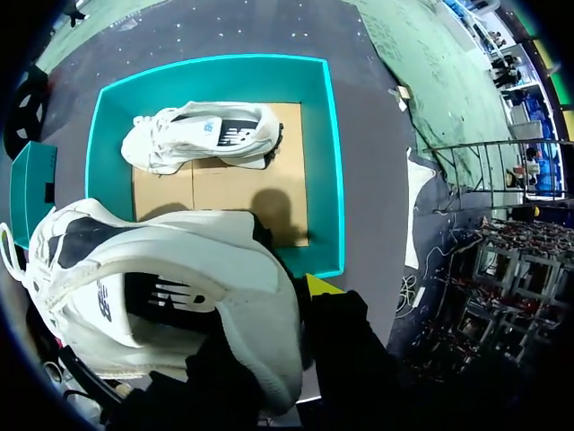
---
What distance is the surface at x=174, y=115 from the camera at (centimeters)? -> 20.8 cm
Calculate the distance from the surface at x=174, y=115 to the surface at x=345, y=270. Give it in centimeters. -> 43.1 cm
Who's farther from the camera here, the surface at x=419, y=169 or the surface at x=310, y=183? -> the surface at x=419, y=169
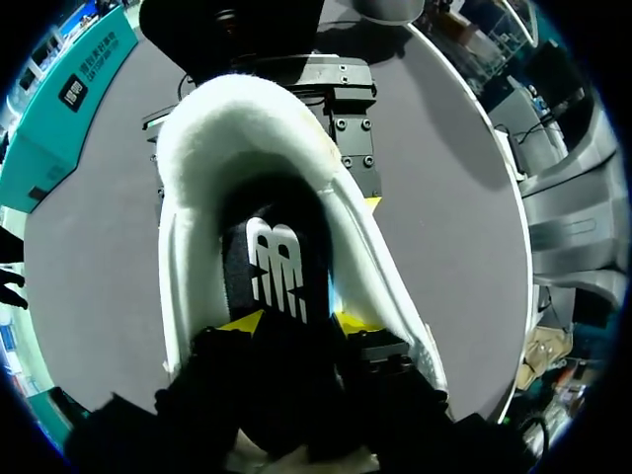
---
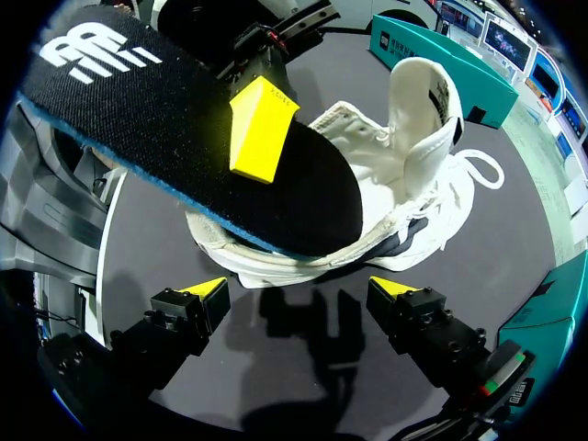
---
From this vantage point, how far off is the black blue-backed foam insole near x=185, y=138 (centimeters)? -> 5.2 cm
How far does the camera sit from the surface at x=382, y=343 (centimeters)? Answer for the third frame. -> 14.6 cm
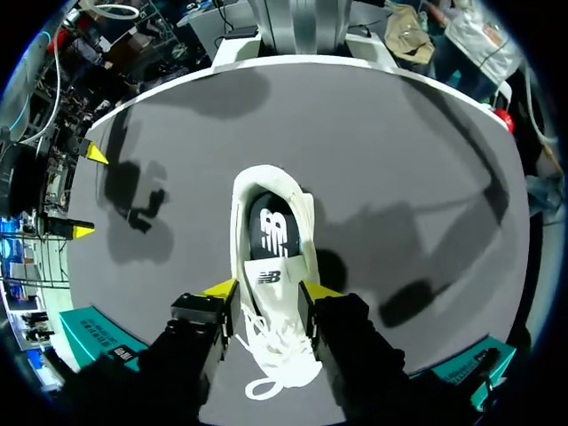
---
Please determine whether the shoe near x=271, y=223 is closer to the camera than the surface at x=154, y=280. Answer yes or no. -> yes
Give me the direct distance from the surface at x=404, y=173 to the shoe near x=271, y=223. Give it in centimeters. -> 22.0 cm
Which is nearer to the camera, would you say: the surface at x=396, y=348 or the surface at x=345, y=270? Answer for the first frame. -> the surface at x=345, y=270
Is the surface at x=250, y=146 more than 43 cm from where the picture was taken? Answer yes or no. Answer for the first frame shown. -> no
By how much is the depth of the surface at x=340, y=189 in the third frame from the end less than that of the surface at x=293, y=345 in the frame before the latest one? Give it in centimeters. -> 8.9 cm
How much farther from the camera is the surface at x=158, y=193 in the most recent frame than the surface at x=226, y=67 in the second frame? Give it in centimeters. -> 22.0 cm
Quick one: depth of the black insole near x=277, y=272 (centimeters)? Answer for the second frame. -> 10.8 cm
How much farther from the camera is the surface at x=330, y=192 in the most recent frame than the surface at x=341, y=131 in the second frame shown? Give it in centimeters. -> 15.6 cm
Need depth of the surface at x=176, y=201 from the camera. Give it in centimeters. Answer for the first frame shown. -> 30.7 cm
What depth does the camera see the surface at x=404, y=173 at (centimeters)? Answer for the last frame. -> 24.1 cm
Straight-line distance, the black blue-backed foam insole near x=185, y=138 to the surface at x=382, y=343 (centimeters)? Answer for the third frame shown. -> 21.6 cm
